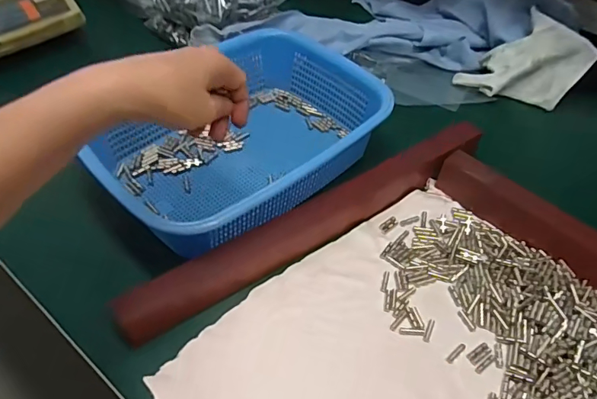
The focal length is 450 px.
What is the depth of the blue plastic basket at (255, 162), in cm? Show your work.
Opposite edges: (134, 218), (347, 59)
True span ≈ 27.3 cm
Apparent span = √((347 − 134)² + (218 − 59)²) = 266 px
Depth = focal length × true span / apparent span = 450 × 27.3 / 266 = 46.2 cm
